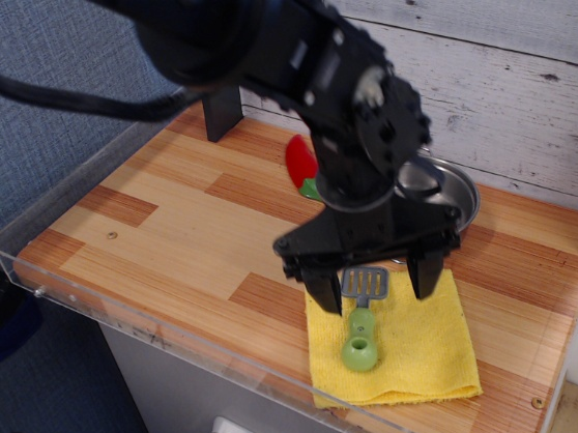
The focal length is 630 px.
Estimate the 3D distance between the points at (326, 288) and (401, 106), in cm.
13.2
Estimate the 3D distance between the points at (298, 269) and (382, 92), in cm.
13.9
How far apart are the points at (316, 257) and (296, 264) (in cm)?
1.5
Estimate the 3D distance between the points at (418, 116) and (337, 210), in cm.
5.8
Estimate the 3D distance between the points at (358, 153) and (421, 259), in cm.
9.8
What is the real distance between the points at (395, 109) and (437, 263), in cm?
12.0
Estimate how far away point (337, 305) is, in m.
0.378
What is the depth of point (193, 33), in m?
0.169
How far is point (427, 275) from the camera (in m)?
0.360
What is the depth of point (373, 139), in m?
0.256
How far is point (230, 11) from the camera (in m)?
0.167
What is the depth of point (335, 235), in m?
0.340
